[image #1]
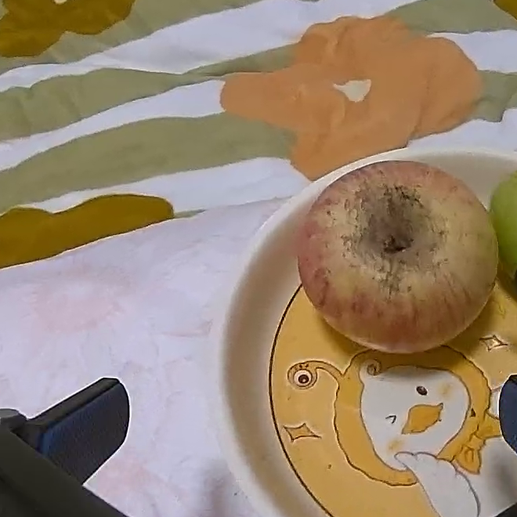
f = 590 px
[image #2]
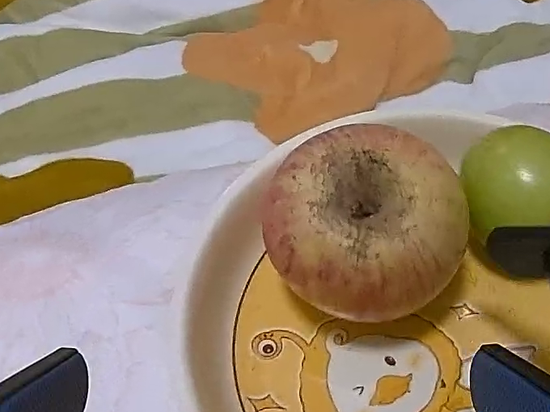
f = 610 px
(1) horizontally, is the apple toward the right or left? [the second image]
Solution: Right.
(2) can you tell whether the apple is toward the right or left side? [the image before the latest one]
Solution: Right.
